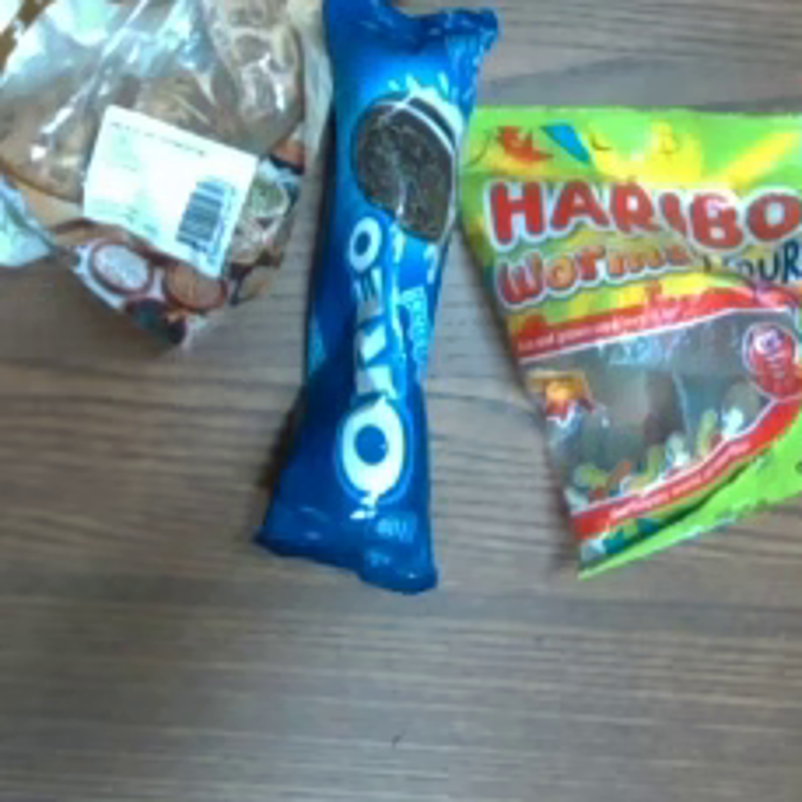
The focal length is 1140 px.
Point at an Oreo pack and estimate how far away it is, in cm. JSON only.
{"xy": [379, 295], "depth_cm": 36.2}
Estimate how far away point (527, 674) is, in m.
0.397
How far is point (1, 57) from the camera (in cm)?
38.2
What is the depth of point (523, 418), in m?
0.403
